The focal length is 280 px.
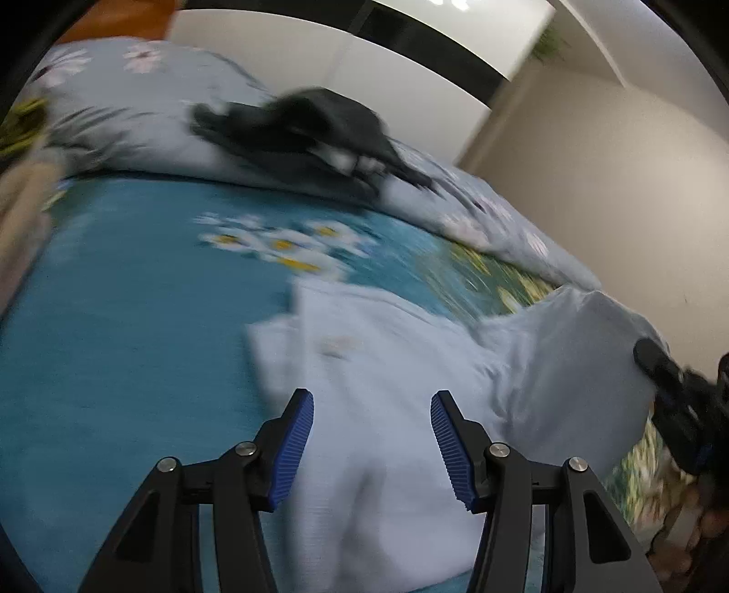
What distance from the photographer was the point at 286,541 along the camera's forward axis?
0.379 ft

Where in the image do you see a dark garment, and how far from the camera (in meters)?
[309, 132], 0.297 meters

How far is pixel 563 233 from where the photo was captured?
189.9cm

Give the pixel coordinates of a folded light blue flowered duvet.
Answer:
[151,119]

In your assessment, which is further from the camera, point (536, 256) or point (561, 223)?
point (561, 223)

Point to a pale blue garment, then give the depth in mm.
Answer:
(400, 374), 216 mm

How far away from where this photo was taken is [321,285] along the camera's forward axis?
251 millimetres

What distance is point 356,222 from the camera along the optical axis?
409 mm

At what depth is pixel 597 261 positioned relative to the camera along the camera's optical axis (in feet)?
5.322

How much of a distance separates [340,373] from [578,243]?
245.9cm

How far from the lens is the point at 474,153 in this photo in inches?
112.46

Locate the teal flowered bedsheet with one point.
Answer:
(119, 329)

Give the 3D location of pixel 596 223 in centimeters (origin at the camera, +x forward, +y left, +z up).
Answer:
(160.6, -185.0, 78.6)

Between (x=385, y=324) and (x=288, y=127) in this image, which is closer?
(x=385, y=324)

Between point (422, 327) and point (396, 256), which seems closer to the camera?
point (422, 327)

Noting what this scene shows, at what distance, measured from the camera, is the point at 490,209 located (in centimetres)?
65.4

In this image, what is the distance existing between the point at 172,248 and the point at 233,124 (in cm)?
22.2

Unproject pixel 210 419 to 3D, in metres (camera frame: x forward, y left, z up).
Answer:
(0.148, 0.099, -0.062)

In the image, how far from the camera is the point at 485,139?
2.687m

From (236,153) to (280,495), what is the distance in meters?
0.430

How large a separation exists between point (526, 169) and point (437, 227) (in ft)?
8.713
